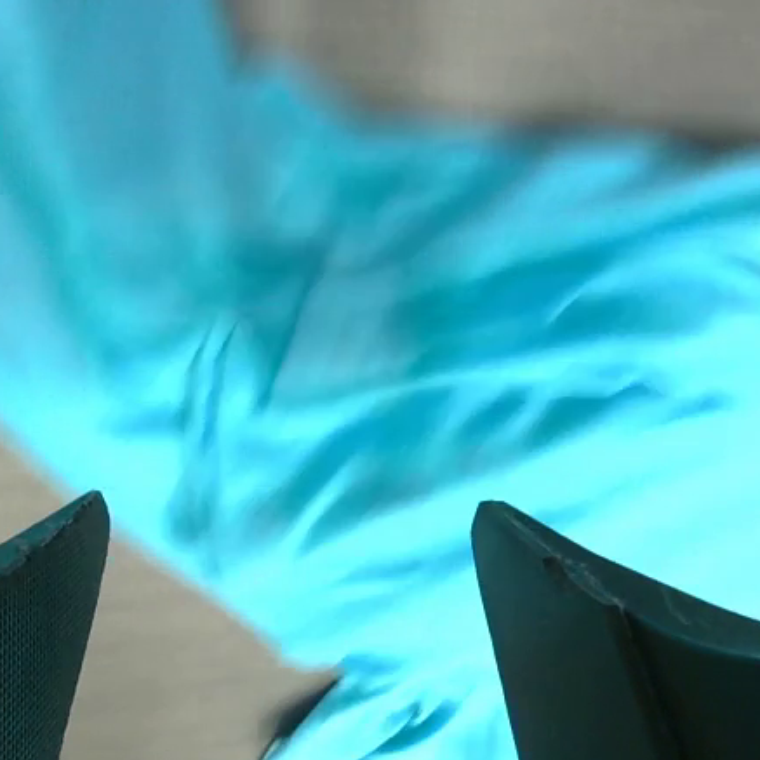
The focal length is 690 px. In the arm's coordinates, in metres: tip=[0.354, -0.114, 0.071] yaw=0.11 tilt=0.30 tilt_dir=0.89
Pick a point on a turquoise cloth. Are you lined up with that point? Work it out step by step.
Turquoise cloth: at (258, 313)
Going straight down, the gripper lands at: (254, 365)
Gap right in the picture ≈ 0.002 m
Gap up in the picture ≈ 0.017 m
Picture right, in the arm's axes = (cos(yaw), sin(yaw)) = (cos(0.11), sin(0.11)) = (0.994, 0.110)
Picture up, in the arm's axes = (-sin(yaw), cos(yaw)) = (-0.110, 0.994)
Move = gap right × picture right + gap up × picture up = 0.002 × (0.994, 0.110) + 0.017 × (-0.110, 0.994) = (0.000, 0.017) m
Goal = tip + move = (0.354, -0.114) + (0.000, 0.017) = (0.354, -0.097) m
Distance to move = √(0.000² + 0.017²) = 0.017 m
Lined up (within 0.02 m)? 0.017 < 0.02, so yes
